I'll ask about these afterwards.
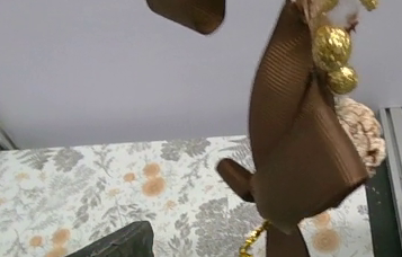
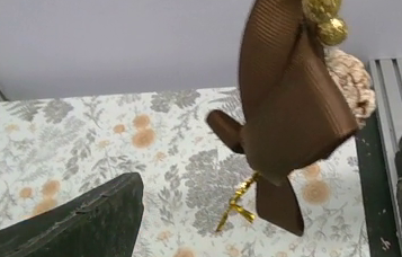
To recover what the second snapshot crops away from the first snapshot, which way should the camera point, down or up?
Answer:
Up
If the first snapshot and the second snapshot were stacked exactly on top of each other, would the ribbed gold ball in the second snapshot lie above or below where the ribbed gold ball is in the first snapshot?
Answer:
Above
